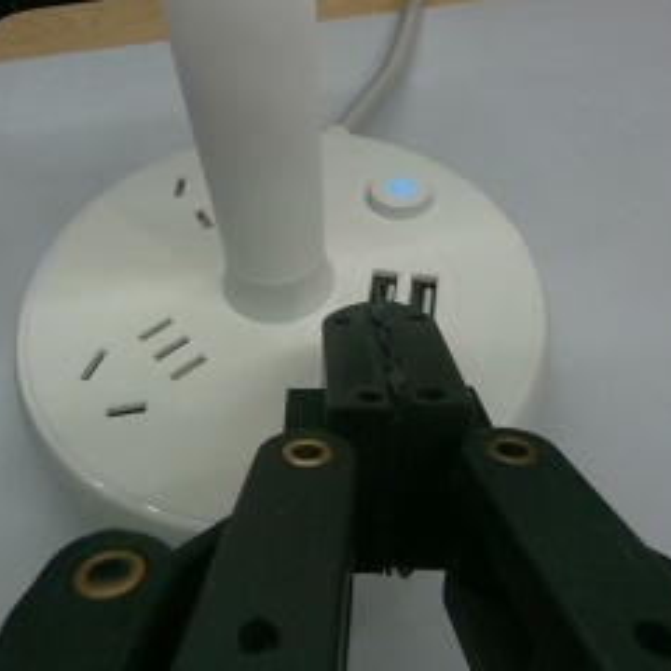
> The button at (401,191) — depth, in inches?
6.0in, roughly.
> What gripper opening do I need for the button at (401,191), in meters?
Looks like 0.016m.
